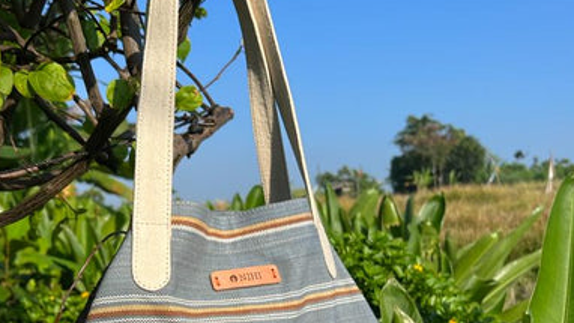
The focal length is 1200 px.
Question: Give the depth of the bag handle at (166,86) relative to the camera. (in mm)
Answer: 948 mm

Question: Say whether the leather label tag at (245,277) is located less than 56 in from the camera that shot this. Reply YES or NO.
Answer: YES

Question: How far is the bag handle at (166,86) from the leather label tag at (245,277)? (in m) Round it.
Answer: 0.17 m

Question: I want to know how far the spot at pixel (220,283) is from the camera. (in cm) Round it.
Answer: 99 cm

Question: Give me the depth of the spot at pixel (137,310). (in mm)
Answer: 935 mm

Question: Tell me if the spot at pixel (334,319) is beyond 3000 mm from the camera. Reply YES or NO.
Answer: NO

